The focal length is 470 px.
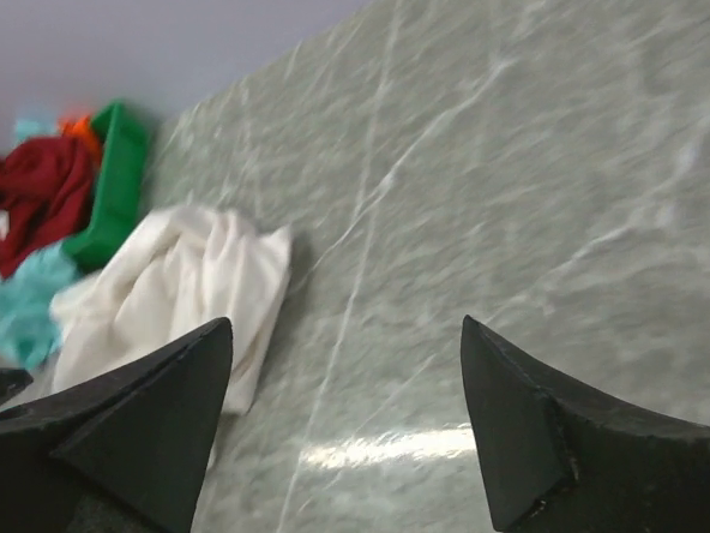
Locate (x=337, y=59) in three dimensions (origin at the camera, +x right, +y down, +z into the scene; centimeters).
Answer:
(-2.0, -23.7, 54.0)

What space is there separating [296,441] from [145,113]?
0.569 meters

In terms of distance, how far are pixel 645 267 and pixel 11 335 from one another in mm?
686

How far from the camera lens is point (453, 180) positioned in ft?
1.268

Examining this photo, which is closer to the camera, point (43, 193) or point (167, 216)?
point (167, 216)

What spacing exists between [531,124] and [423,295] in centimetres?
16.0

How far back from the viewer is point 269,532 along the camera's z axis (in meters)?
0.346

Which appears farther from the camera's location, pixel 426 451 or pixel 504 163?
pixel 504 163

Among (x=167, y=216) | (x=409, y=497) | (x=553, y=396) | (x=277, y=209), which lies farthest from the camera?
(x=277, y=209)

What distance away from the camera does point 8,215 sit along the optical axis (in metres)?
0.581

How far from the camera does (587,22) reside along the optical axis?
0.380m

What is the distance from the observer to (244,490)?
372 millimetres

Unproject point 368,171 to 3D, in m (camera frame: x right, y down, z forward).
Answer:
(0.013, -0.089, 0.442)

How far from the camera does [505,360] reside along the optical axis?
10.4 centimetres

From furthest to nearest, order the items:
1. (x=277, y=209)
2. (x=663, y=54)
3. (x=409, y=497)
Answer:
(x=277, y=209), (x=663, y=54), (x=409, y=497)

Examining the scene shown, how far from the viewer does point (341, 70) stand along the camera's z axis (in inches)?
20.84

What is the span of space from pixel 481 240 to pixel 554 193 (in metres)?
0.061

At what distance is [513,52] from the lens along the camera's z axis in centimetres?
40.8

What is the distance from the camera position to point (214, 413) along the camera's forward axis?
0.132m

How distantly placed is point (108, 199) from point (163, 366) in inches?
22.40

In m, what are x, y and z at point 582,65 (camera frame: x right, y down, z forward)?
(0.178, -0.158, 0.366)

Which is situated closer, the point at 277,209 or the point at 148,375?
the point at 148,375

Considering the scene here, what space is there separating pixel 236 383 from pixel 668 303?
316 millimetres
